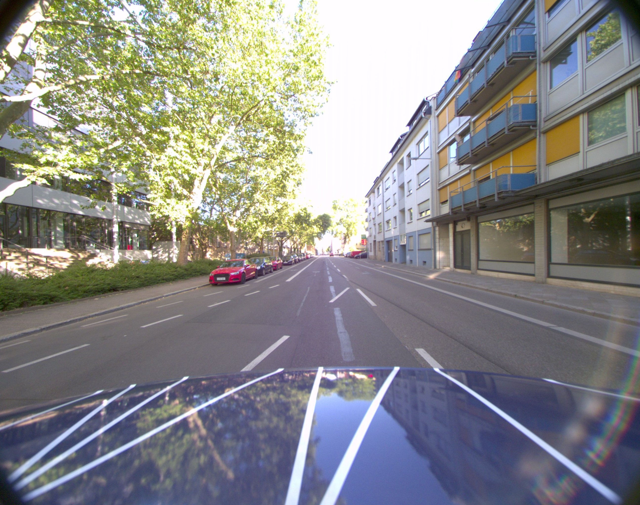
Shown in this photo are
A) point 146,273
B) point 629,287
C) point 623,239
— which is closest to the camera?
point 629,287

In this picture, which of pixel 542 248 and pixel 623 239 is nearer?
pixel 542 248

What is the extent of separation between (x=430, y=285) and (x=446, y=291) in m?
1.68

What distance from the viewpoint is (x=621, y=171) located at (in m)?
5.94

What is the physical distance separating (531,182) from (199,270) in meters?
18.5

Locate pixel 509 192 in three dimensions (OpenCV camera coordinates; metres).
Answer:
(7.61, -2.52, 9.07)

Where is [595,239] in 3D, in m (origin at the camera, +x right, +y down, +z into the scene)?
(15.53, -0.88, 12.73)

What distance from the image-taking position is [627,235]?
500 inches

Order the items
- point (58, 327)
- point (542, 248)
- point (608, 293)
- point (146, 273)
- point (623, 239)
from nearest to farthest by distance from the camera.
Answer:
1. point (58, 327)
2. point (608, 293)
3. point (542, 248)
4. point (146, 273)
5. point (623, 239)

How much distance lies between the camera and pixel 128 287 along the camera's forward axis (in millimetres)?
10123

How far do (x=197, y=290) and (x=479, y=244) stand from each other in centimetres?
1559

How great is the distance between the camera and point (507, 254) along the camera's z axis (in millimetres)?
12785

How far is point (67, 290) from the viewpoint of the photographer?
8.23m

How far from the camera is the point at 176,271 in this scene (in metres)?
13.5

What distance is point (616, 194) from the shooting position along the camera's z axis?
6.72 m

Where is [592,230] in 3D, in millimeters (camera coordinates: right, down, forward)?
(15319, -1362, 12708)

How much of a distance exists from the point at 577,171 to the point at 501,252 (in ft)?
19.3

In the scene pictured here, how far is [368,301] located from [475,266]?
905 cm

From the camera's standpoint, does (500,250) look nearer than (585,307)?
No

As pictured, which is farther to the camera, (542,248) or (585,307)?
(542,248)

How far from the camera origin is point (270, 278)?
52.7ft

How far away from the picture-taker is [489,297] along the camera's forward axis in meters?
8.12

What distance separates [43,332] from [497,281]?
15.9 meters
